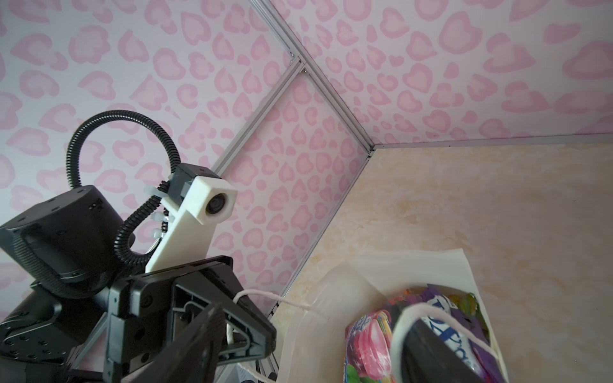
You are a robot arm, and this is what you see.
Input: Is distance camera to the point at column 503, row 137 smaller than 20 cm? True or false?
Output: False
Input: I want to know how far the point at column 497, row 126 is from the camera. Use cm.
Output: 49.2 cm
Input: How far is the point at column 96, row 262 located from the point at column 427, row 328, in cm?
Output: 24.7 cm
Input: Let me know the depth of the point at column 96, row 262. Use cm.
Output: 18.4 cm
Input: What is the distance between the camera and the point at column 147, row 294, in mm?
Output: 144 mm
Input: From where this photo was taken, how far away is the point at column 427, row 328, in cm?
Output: 7.5 cm
